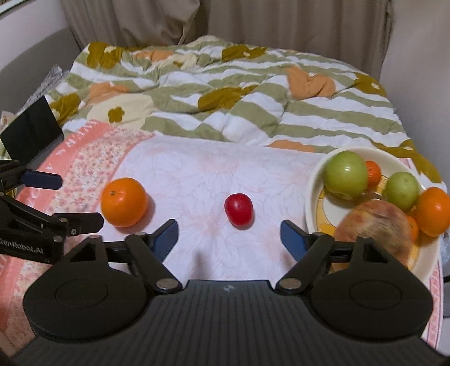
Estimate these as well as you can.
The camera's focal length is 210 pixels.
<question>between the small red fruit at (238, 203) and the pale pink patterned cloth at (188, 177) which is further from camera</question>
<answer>The pale pink patterned cloth</answer>
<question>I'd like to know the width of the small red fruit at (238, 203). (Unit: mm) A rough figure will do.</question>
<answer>About 29 mm</answer>
